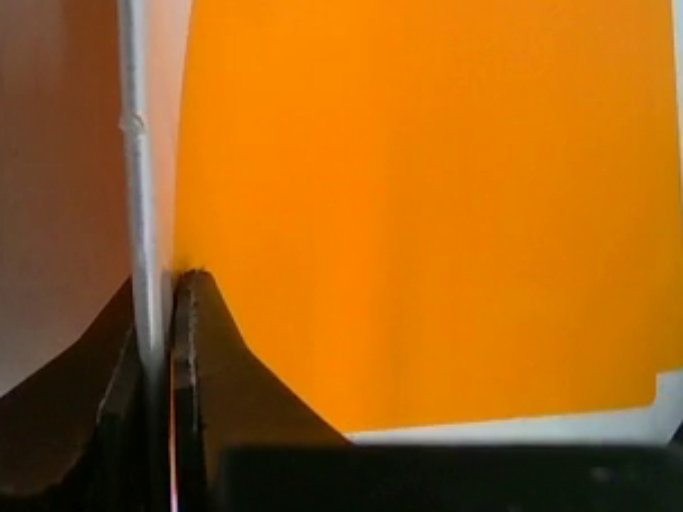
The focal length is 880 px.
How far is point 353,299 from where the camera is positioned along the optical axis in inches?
8.17

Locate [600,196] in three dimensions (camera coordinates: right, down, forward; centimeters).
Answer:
(7.4, -1.8, 26.7)

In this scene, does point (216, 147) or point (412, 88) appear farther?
point (412, 88)

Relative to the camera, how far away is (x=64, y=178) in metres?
0.164

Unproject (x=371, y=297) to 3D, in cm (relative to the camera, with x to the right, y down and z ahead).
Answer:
(0.6, 0.9, 21.1)

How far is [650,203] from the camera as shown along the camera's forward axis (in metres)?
0.282

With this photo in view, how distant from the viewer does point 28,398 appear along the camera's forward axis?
0.283 feet

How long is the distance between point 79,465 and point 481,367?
17.6 centimetres

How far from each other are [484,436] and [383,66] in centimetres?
9.7

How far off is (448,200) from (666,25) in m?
0.115

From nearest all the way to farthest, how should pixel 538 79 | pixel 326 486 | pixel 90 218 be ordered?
pixel 326 486 → pixel 90 218 → pixel 538 79

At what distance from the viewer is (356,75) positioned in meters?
0.208

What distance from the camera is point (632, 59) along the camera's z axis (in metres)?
0.278

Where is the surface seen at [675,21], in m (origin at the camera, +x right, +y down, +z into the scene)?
(0.106, -0.076, 0.294)

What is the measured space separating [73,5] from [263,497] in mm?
153

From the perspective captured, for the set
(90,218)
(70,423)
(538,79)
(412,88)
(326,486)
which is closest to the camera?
(326,486)

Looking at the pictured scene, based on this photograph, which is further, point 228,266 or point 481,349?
point 481,349

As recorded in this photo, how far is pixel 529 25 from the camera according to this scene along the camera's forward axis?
0.813 ft

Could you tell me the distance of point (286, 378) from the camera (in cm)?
19.5

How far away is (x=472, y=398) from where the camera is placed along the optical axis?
0.762ft

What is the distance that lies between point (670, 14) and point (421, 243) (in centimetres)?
13.3

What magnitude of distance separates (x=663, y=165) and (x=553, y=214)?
5.6cm

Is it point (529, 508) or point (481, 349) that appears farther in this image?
point (481, 349)
